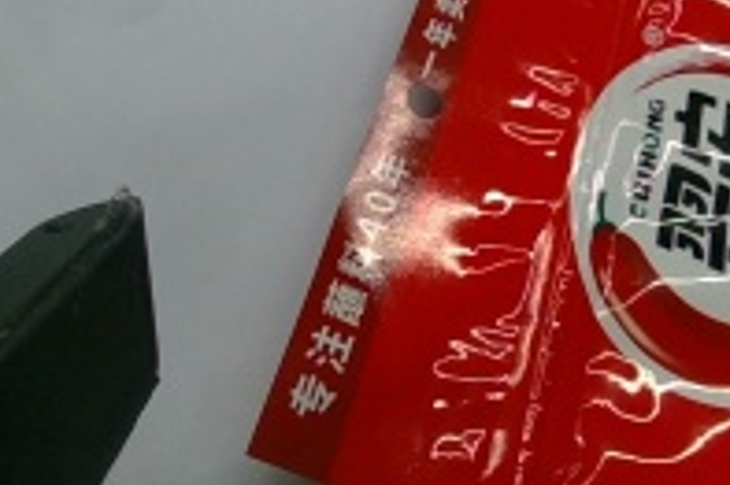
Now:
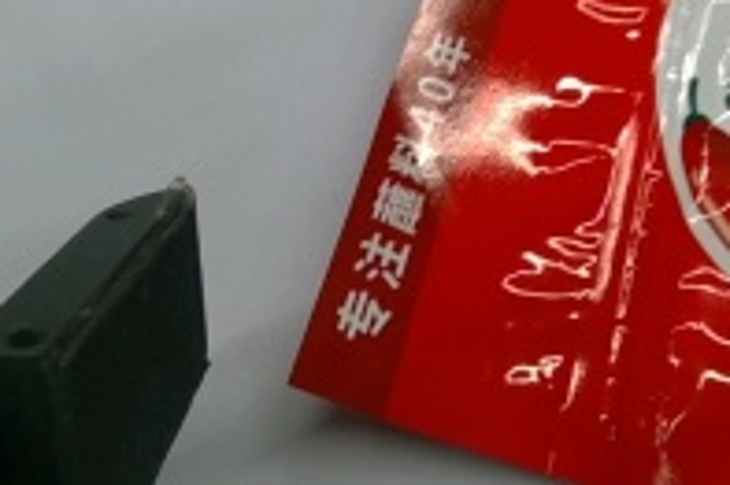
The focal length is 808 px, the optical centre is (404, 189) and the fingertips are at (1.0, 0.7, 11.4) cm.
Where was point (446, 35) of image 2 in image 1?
[390, 155]
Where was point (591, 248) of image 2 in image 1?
[510, 337]
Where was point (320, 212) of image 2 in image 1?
[278, 309]
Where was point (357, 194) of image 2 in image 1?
[310, 292]
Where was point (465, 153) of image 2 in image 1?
[403, 257]
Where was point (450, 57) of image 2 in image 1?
[392, 174]
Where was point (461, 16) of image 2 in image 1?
[403, 139]
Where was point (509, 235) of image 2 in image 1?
[439, 326]
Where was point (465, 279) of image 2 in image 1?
[400, 364]
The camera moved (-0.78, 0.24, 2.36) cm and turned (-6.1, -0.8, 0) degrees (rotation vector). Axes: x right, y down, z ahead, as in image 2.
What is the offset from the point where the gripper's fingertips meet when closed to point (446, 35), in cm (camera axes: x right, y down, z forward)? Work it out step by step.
In image 1: (390, 155)
Lens distortion: small
Corrected for the turn = (390, 155) rotated by (6.1, 0.8, 0) degrees = (401, 68)
Shift in x = 401 - 446 = -45 px
Pixels from centre = 401 - 404 = -3 px
Depth = (focal length · move right - pixels from centre · move ahead) / shift = (808 · (-0.78) - (-3) · 2.36) / (-45) = (-630.24 - (-7.08)) / (-45) = -623.16 / (-45) = 13.8 cm
Right of the camera = (x - centre x) · depth / focal length = (446 - 404) · 13.8 / 808 = 0.7 cm
Down from the camera = (y - centre y) · depth / focal length = (35 - 189) · 13.8 / 808 = -2.6 cm
From the fingertips = (right, down, depth) - fingertips = (0.7, -2.6, 13.8) - (1.0, 0.7, 11.4) = (-0.3, -3.3, 2.4) cm
Is that point where the fingertips would close? no
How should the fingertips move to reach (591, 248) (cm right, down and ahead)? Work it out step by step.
In image 1: (510, 337)
Lens distortion: small
Corrected for the turn = (510, 337) rotated by (6.1, 0.8, 0) degrees = (520, 250)
Shift in x = 520 - 591 = -71 px
Pixels from centre = 520 - 404 = 116 px
Depth = (focal length · move right - pixels from centre · move ahead) / shift = (808 · (-0.78) - 116 · 2.36) / (-71) = (-630.24 - 273.76) / (-71) = -904 / (-71) = 12.7 cm
Right of the camera = (x - centre x) · depth / focal length = (591 - 404) · 12.7 / 808 = 2.9 cm
Down from the camera = (y - centre y) · depth / focal length = (248 - 189) · 12.7 / 808 = 0.9 cm
From the fingertips = (right, down, depth) - fingertips = (2.9, 0.9, 12.7) - (1.0, 0.7, 11.4) = (1.9, 0.2, 1.3) cm
Is that point where the fingertips would close? maybe
